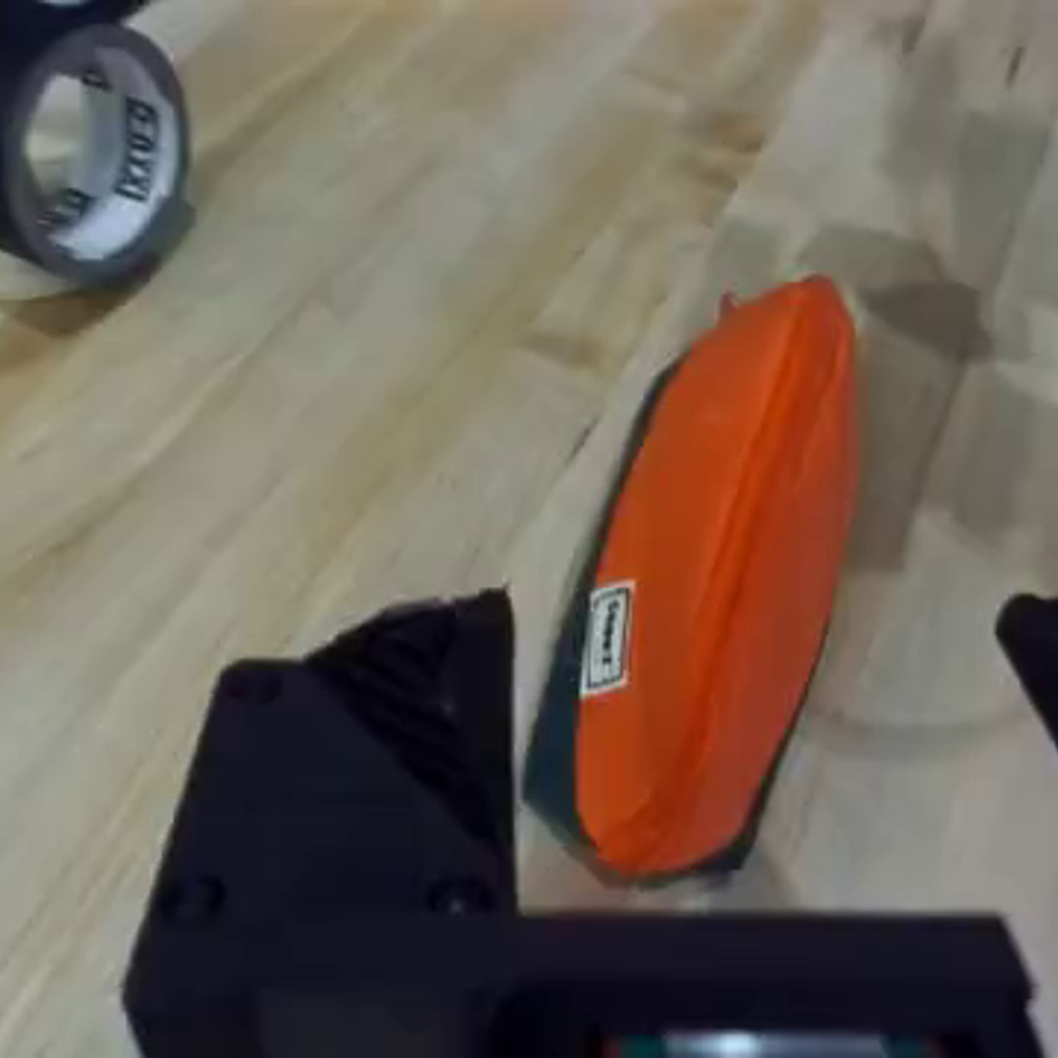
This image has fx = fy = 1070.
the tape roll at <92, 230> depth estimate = 43.3 cm
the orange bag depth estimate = 30.0 cm
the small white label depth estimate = 34.0 cm
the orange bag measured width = 7.9 cm
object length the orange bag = 21.7 cm
